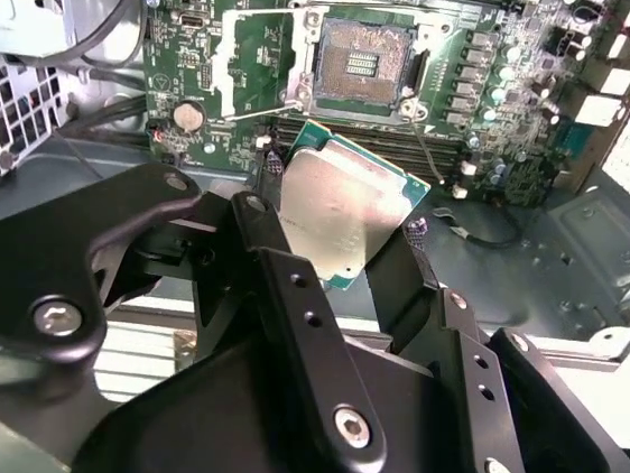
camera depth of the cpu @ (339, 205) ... 14.7 centimetres.
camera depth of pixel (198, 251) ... 10.8 centimetres.
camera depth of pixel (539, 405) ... 10.3 centimetres.
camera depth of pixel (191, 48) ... 28.3 centimetres.
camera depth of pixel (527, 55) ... 28.6 centimetres.
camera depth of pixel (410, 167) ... 33.1 centimetres.
